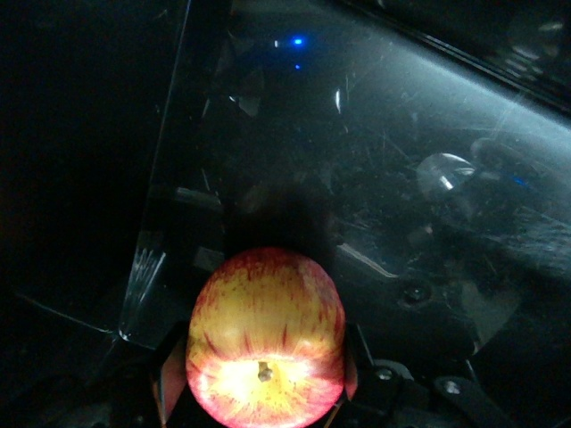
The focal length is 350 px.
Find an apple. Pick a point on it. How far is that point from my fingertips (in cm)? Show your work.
Where the fingertips would meet: pixel (266, 348), depth: about 16.4 cm
Apple: pixel (264, 338), depth: about 12.6 cm
Forward = object depth - fingertip depth = 12.6 - 16.4 = -3.8 cm
Right of the fingertips: about 0.2 cm
Down from the fingertips: about -1.8 cm
Distance = sqrt(forward^2 + right^2 + down^2) = sqrt((-3.8)^2 + 0.2^2 + (-1.8)^2) = 4.2 cm
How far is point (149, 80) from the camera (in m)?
0.14
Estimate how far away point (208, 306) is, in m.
0.14
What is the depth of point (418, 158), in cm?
14.8
